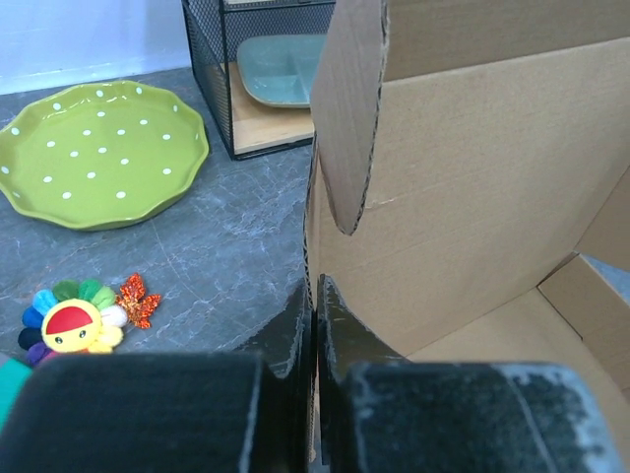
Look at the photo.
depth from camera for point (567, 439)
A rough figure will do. Depth: 3 centimeters.
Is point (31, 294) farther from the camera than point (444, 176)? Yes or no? yes
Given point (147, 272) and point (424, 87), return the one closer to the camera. Point (424, 87), it seems.
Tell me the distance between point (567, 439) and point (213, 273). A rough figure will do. 33 centimeters or so.
